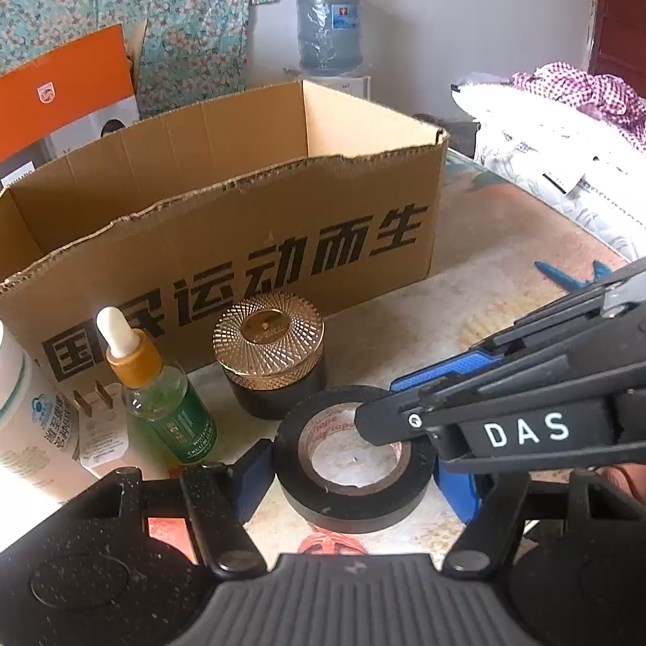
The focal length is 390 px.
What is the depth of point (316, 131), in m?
0.347
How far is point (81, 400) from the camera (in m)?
0.156
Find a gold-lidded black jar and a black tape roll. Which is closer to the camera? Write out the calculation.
Gold-lidded black jar: pixel (271, 337), depth ≈ 19.4 cm
Black tape roll: pixel (372, 507), depth ≈ 13.4 cm
Comparison: 13.4 < 19.4
Answer: black tape roll
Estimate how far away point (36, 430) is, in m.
0.128
